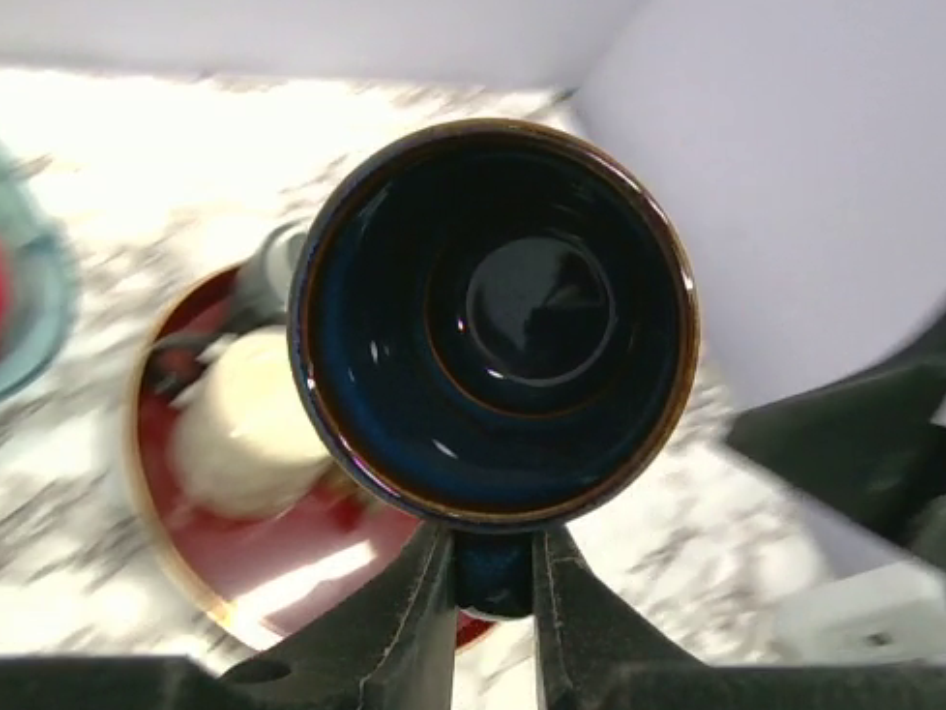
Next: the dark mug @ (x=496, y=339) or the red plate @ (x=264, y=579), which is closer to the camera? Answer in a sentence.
Comparing the dark mug @ (x=496, y=339) and the red plate @ (x=264, y=579), the smaller distance from the camera belongs to the dark mug.
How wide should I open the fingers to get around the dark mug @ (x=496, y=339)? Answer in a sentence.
Width-wise, the dark mug @ (x=496, y=339) comes in at 62 millimeters.
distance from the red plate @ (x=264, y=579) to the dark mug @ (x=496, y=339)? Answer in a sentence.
The distance from the red plate @ (x=264, y=579) to the dark mug @ (x=496, y=339) is 364 millimeters.
